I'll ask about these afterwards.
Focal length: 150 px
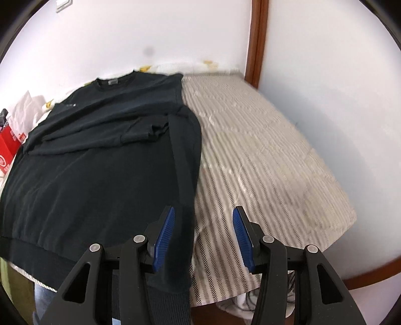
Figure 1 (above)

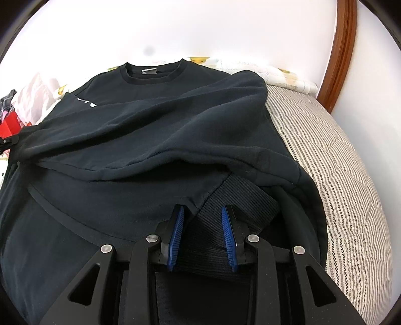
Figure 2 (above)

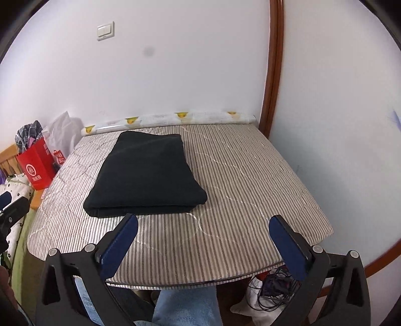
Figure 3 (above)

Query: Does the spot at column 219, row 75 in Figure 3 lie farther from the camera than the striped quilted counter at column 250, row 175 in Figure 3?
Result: Yes
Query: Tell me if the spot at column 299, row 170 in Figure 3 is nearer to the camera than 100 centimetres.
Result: Yes
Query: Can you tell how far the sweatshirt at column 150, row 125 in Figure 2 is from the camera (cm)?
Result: Close to 18.3 centimetres.
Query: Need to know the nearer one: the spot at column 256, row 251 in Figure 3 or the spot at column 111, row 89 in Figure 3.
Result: The spot at column 256, row 251 in Figure 3 is closer to the camera.
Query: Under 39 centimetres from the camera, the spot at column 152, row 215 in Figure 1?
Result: Yes
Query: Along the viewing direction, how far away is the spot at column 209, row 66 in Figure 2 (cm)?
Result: It's roughly 32.8 centimetres from the lens.
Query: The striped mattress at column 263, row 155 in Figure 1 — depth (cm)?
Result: 23.4 centimetres, roughly.
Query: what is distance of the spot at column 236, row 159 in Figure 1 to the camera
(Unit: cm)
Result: The depth is 22.4 centimetres.
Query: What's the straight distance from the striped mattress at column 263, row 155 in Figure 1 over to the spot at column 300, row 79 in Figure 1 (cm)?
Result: They're about 36.0 centimetres apart.
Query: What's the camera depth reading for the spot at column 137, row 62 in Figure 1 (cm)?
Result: Estimated at 46.2 centimetres.
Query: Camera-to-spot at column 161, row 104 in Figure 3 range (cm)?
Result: 67.3 centimetres from the camera.
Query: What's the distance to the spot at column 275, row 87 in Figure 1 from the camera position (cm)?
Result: About 48.9 centimetres.
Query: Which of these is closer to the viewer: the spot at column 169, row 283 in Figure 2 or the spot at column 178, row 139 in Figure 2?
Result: The spot at column 169, row 283 in Figure 2 is nearer the lens.
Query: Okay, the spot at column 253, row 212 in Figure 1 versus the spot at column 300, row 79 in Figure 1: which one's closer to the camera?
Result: That would be the spot at column 253, row 212 in Figure 1.
